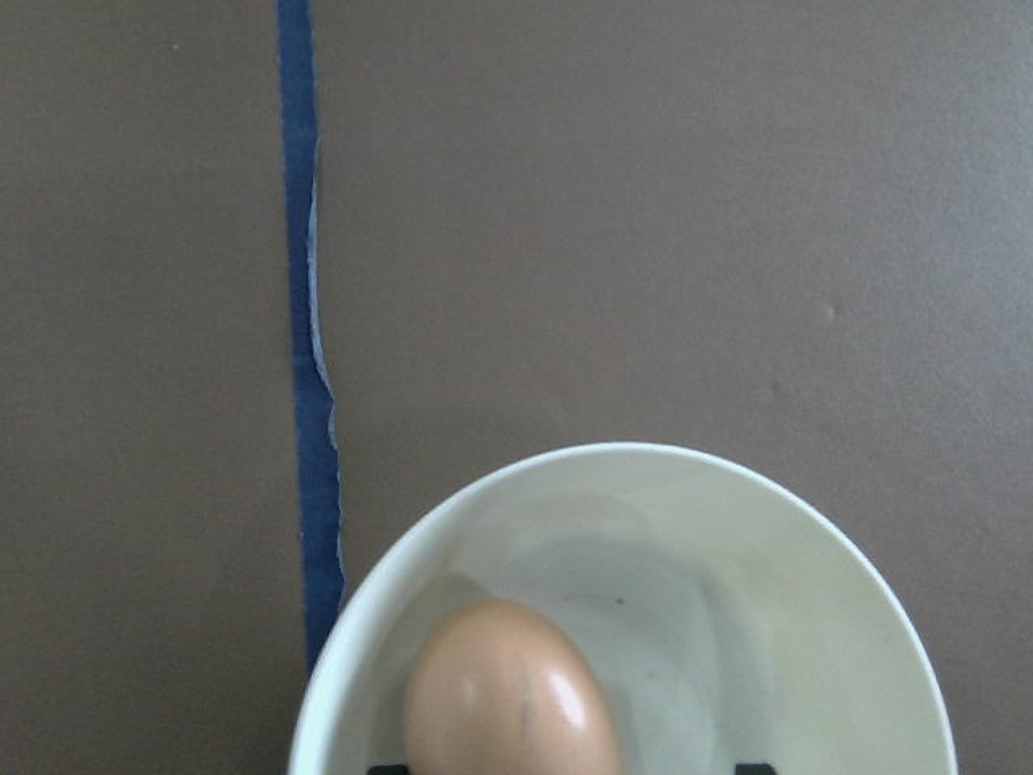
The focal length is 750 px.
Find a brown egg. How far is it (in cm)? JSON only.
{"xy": [504, 695], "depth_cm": 15.2}
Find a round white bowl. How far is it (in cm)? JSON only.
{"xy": [744, 638], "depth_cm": 18.5}
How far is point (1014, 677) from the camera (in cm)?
19.2
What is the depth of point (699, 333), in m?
0.205
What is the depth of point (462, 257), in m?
0.202
